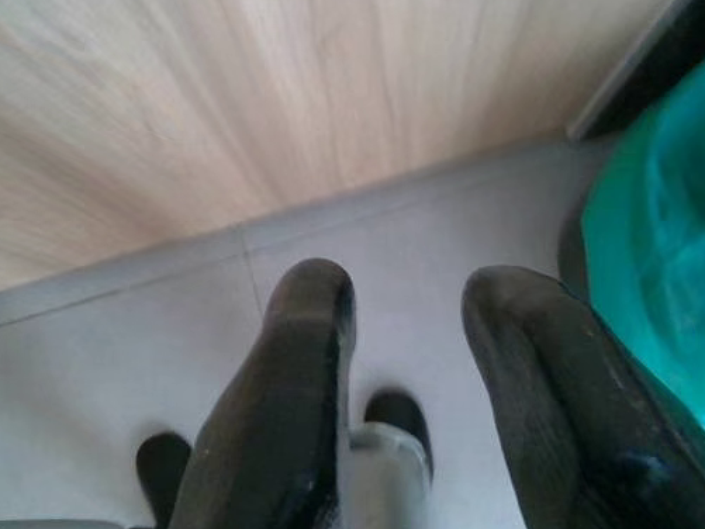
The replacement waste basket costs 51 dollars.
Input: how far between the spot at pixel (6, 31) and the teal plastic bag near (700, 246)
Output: about 43.3 centimeters
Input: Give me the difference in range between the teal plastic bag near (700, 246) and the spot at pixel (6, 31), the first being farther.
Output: about 8.3 centimeters
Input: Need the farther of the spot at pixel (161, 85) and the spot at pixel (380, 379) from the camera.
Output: the spot at pixel (380, 379)
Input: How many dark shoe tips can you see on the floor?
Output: Two
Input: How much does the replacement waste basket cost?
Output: 51 dollars
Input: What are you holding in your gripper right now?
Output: I'm not holding anything; my gripper is open and empty.
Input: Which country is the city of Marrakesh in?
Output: Morocco
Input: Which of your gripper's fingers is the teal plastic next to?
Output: The teal plastic is next to the finger on the right.
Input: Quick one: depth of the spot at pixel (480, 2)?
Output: about 35.9 centimeters
